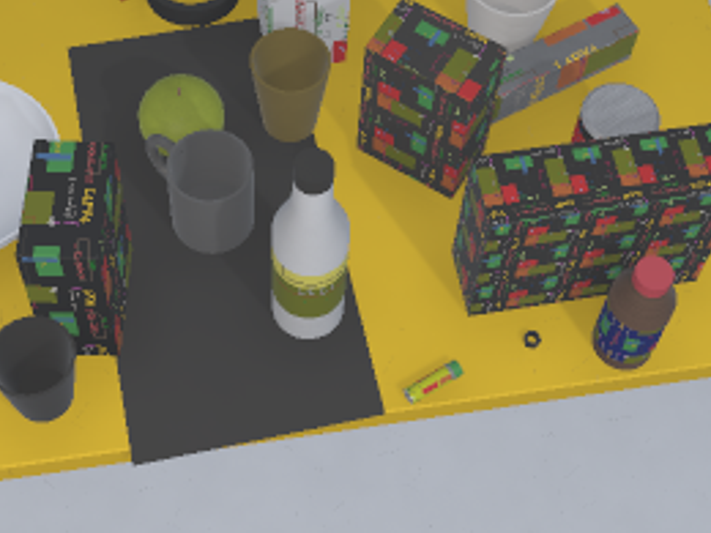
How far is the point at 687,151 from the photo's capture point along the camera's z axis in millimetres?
1160

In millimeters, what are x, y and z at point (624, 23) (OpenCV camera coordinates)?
(250, -225, 1355)

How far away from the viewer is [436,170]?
1.289 meters

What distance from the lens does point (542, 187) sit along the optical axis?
1.139 m

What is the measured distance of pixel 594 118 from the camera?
3.987ft

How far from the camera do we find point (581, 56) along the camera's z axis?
1.336 metres

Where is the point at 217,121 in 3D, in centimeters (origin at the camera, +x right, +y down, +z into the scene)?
(-12.0, -12.6, 128.4)

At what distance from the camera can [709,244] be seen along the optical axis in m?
1.226

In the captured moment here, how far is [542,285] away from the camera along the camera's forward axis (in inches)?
48.65

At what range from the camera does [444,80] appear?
46.50 inches

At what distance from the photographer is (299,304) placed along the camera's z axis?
46.90 inches
